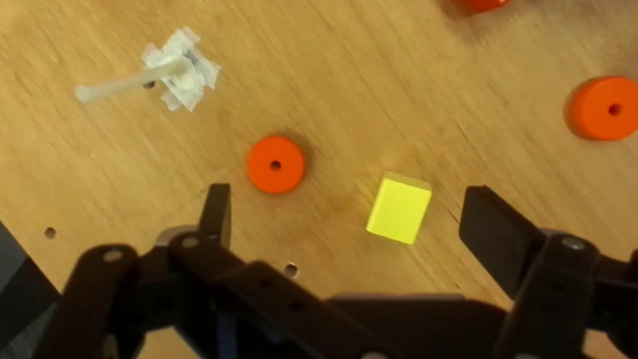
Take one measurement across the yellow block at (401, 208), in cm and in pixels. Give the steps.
Physical size ≈ 2.9 cm
Endpoints: (375, 199), (424, 216)
Size in pixels = sqrt((424 - 375)^2 + (216 - 199)^2) = 52 px
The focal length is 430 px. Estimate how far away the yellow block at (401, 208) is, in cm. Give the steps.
Distance = focal length * physical size / size in pixels = 430 * 2.9 / 52 = 24.0 cm
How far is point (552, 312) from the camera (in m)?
0.08
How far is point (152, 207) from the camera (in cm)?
29.7
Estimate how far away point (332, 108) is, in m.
0.27
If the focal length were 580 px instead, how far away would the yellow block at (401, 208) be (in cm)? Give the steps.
Distance = focal length * physical size / size in pixels = 580 * 2.9 / 52 = 32.3 cm
